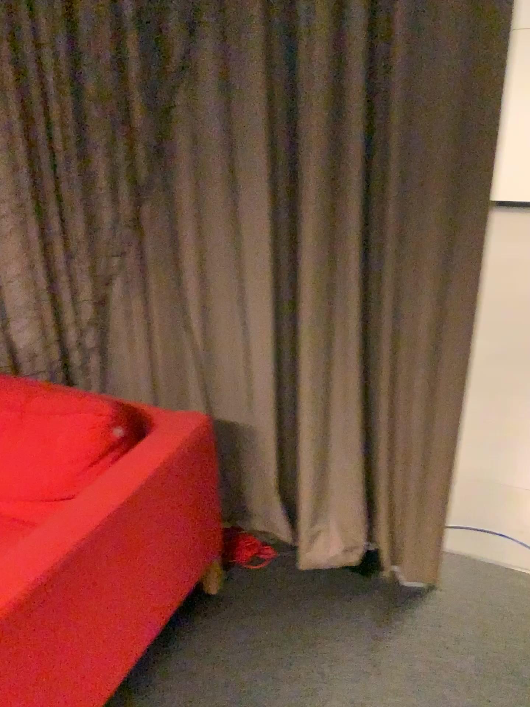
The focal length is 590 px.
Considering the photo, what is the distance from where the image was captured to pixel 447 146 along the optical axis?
1.39 meters

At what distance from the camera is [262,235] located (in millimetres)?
1646

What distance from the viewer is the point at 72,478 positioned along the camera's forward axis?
1505 millimetres

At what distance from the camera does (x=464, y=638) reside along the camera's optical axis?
1.72 meters

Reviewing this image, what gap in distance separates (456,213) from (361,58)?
16.9 inches

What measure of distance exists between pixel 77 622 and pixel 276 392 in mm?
875

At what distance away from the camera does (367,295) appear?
5.45 ft

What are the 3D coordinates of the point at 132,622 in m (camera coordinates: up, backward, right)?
(-0.69, -1.51, -0.34)

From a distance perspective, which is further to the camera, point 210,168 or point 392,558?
point 392,558

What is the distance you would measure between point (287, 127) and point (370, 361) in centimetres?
70

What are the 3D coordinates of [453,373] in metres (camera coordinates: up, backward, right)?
(-0.05, -1.60, 0.51)

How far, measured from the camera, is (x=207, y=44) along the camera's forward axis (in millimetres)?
1505

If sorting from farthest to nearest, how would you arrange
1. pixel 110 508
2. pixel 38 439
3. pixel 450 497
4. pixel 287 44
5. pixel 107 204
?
pixel 450 497
pixel 107 204
pixel 38 439
pixel 287 44
pixel 110 508

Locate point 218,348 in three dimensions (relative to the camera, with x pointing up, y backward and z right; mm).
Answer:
(16, -1859, -148)

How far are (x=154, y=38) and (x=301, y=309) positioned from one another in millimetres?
811

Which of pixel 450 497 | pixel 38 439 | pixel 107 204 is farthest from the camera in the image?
pixel 450 497

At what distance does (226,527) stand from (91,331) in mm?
841

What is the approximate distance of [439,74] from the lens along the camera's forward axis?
4.37ft

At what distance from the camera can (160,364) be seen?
1.90 m

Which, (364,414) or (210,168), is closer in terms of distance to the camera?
(210,168)

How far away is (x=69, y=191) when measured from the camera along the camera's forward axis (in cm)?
178

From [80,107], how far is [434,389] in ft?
4.20

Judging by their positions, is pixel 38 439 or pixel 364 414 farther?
pixel 364 414
